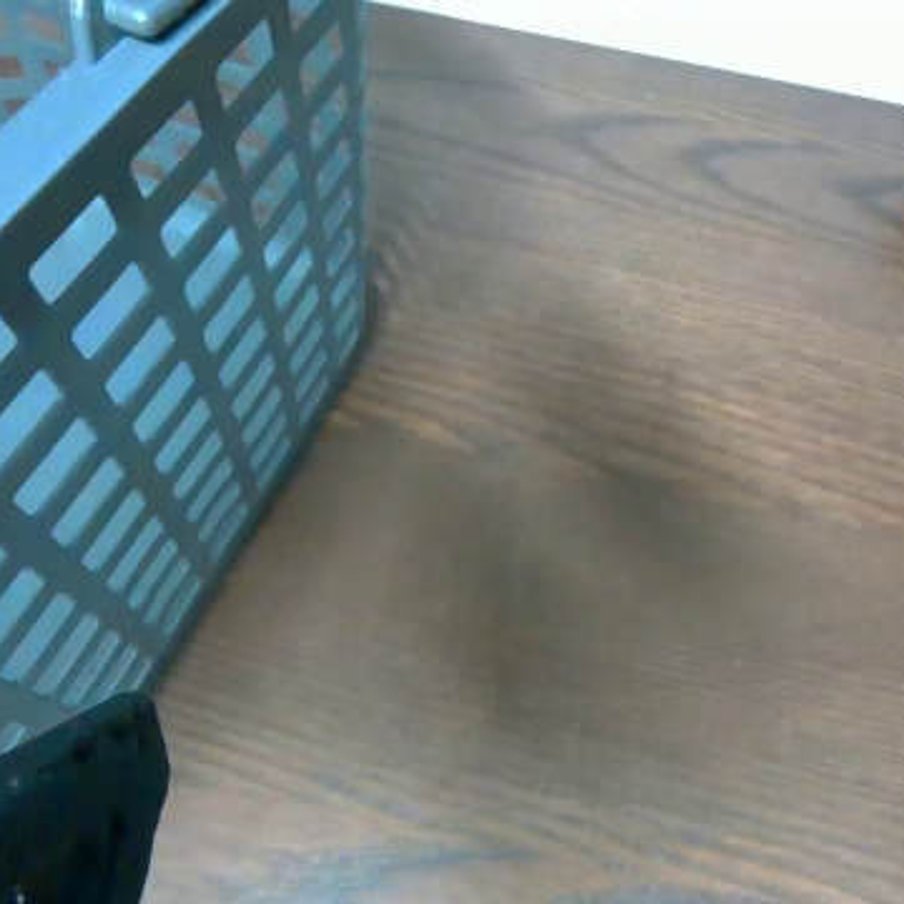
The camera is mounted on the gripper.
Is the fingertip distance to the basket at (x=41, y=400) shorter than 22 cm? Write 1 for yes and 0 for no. 1
